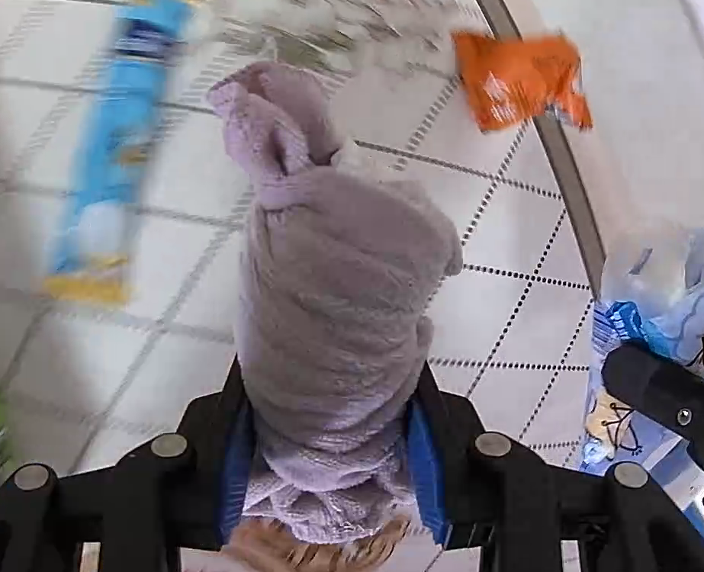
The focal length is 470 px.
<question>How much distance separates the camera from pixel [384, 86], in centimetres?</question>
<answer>Approximately 25.2 cm.</answer>
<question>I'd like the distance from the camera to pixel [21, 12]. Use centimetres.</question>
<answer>Approximately 18.7 cm.</answer>
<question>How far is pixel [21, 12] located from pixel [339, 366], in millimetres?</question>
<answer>Approximately 274 mm.</answer>
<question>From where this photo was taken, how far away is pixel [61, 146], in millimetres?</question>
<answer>Approximately 203 mm.</answer>
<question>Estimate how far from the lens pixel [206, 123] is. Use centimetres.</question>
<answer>Approximately 22.5 cm.</answer>
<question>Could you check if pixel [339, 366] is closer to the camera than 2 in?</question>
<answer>Nope.</answer>
